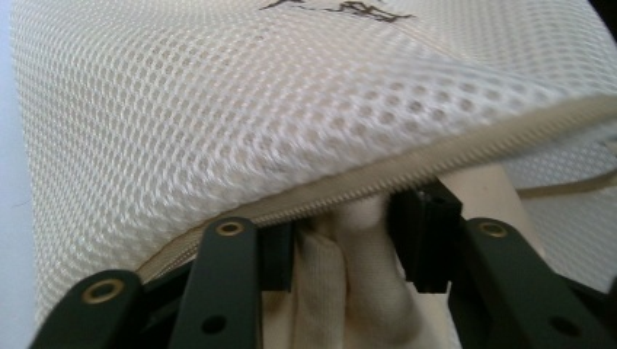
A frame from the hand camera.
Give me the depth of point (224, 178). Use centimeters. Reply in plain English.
From where the picture was taken, point (224, 178) is about 8 centimeters away.

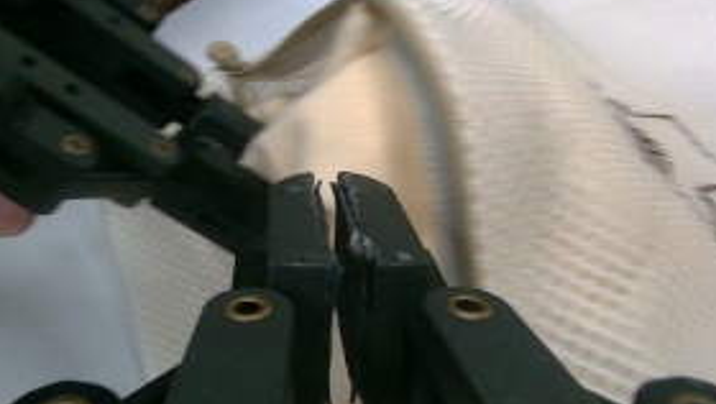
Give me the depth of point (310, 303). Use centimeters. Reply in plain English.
From where the picture was taken, point (310, 303) is about 8 centimeters away.

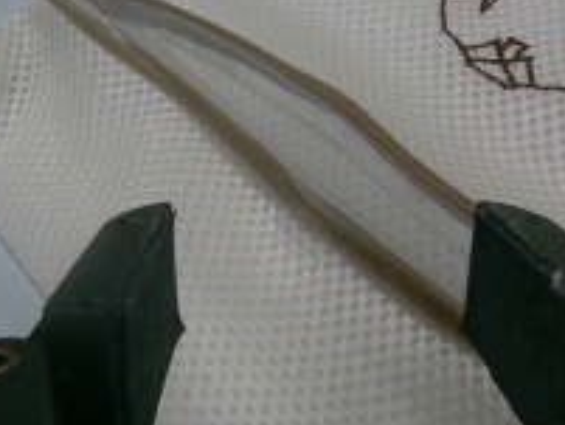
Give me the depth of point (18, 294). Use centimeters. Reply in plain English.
From where the picture was taken, point (18, 294) is about 18 centimeters away.

